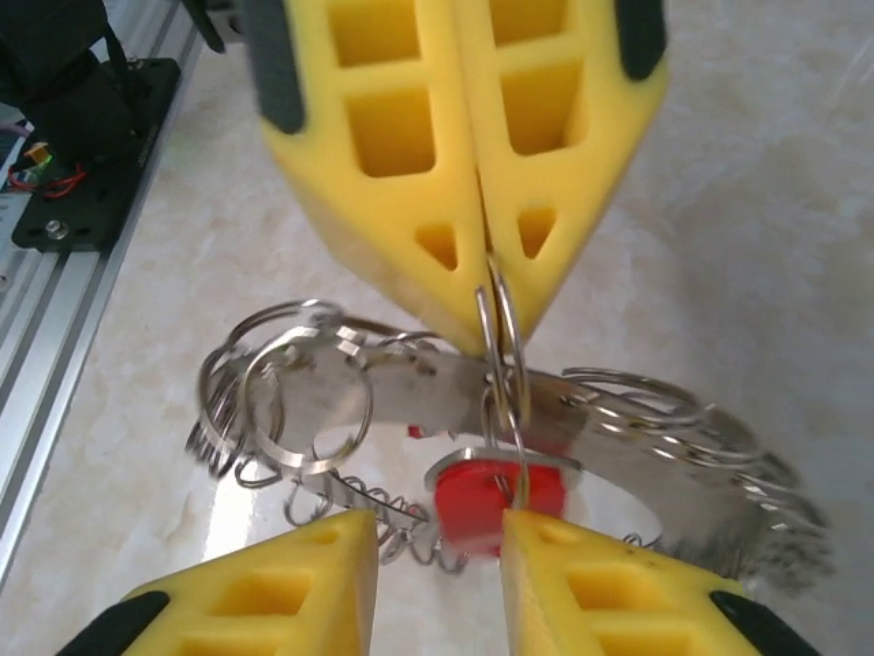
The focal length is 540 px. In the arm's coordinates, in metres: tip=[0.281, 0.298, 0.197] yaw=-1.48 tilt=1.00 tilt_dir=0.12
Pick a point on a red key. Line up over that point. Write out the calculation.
Red key: pixel (471, 504)
Where the gripper would land: (442, 544)
Offset right in the image ≈ 0.006 m
Offset up in the image ≈ 0.006 m
Image right, in the arm's axes = (cos(yaw), sin(yaw)) = (cos(-1.48), sin(-1.48)) = (0.091, -0.996)
Image up, in the arm's axes = (-sin(yaw), cos(yaw)) = (0.996, 0.091)
Move = offset right · image right + offset up · image up = 0.006 · (0.091, -0.996) + 0.006 · (0.996, 0.091) = (0.007, -0.005) m
New position = tip + move = (0.281, 0.298) + (0.007, -0.005) = (0.288, 0.293) m
Length of the move = √(0.007² + (-0.005)²) = 0.009 m
Lined up to begin with (within 0.02 m)? 0.009 < 0.02, so yes
